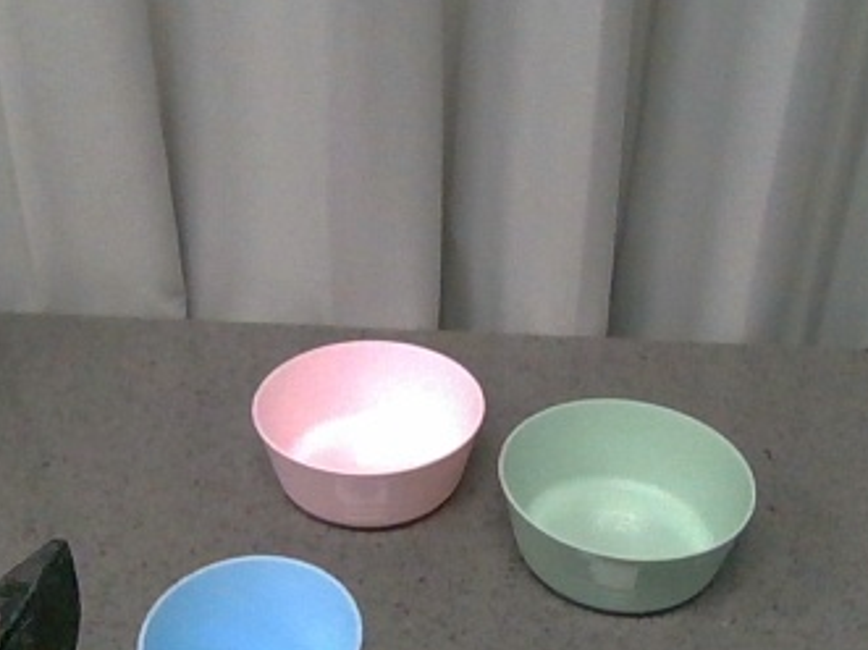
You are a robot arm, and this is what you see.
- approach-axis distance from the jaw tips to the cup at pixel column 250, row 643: 21.6 cm.
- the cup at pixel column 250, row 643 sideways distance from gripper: 6.7 cm left.
